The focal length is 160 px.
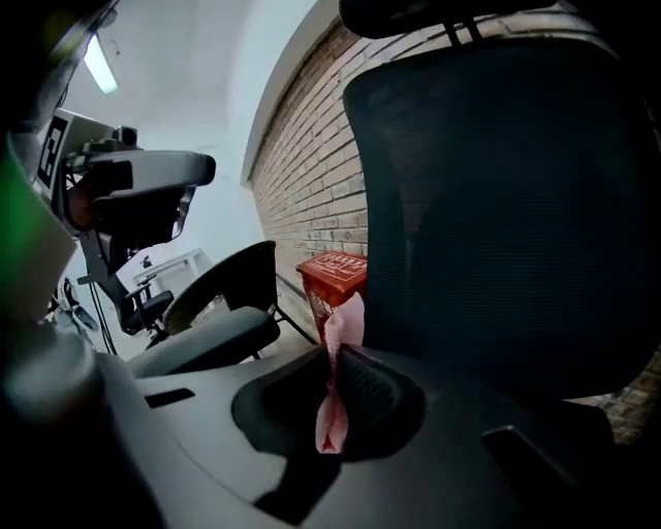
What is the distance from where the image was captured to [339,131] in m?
0.462

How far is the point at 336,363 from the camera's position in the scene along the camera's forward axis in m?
0.097

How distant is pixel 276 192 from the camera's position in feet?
3.787

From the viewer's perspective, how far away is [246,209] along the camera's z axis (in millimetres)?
1968

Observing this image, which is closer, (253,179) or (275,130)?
(275,130)

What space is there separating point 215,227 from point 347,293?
2323mm

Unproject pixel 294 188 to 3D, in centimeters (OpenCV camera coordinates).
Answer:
(-23.4, -45.6, 86.8)

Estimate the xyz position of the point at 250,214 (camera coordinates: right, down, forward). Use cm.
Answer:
(-118.9, -70.8, 200.6)

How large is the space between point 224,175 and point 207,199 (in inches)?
16.83

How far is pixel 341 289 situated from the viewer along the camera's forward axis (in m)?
0.379

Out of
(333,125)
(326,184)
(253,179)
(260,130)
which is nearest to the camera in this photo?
(333,125)

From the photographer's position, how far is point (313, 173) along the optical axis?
666 millimetres

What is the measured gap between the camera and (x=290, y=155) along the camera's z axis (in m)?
0.784

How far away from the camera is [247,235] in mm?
2051

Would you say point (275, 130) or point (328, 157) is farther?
point (275, 130)

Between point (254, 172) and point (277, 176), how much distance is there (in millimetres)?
891

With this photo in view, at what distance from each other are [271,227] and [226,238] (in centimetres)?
87.7
